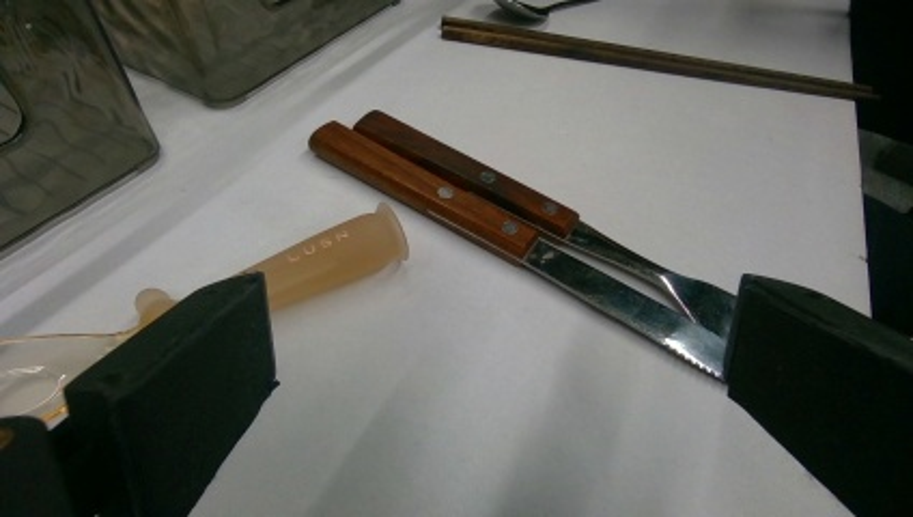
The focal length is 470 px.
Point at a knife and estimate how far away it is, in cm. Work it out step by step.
Location: (343, 147)
Edges: (514, 261), (533, 227)
Apparent span = √((533 − 514)² + (261 − 227)²) = 39 px
Real span ≈ 1.4 cm
Depth = focal length × real span ÷ apparent span = 470 × 1.4 ÷ 39 = 16.9 cm
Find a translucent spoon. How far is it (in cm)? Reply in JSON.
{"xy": [362, 244], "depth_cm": 14.9}
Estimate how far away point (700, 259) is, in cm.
17.7
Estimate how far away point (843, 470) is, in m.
0.064
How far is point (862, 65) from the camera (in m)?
0.317
